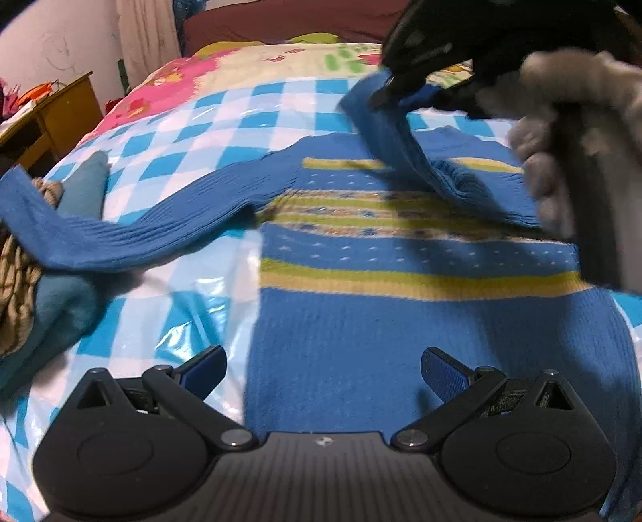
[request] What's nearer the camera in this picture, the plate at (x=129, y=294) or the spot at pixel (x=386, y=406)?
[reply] Not in this picture
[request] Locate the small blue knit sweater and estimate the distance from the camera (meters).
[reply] (x=401, y=341), 0.193 meters
